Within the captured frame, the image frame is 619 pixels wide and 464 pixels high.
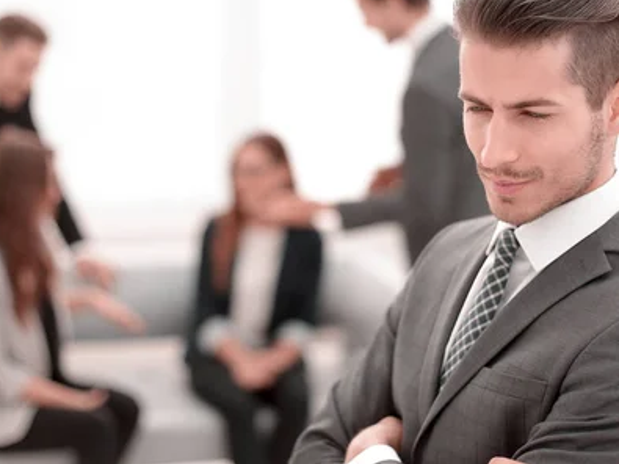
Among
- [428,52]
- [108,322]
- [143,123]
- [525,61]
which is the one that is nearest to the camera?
[525,61]

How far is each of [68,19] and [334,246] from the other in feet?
5.61

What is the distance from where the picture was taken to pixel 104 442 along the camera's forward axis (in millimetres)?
4321

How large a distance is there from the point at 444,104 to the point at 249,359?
4.19 ft

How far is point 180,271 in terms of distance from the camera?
16.9 feet

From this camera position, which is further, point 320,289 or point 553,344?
point 320,289

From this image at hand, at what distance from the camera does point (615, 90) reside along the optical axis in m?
1.56

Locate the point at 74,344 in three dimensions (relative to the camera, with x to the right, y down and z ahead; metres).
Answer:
(-0.86, 0.41, 5.05)

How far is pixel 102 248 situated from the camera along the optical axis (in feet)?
22.2

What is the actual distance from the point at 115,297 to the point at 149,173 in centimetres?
184

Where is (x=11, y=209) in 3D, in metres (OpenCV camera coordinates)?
(-0.92, -0.07, 4.28)

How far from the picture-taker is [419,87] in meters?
3.90

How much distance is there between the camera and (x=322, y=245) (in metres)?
4.85

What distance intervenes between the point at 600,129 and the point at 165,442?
3.14m

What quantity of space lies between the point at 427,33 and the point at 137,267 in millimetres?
1546

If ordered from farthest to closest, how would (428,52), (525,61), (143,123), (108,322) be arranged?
(143,123), (108,322), (428,52), (525,61)

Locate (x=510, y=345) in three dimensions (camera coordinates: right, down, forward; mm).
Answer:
(232, 131, 1600)

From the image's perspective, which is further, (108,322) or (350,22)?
(350,22)

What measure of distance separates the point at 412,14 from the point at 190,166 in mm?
2802

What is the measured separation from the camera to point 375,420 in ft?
6.34

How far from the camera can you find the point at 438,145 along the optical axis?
152 inches

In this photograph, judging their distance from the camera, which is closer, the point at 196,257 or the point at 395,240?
the point at 196,257

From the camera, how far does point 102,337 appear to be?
5.02 meters
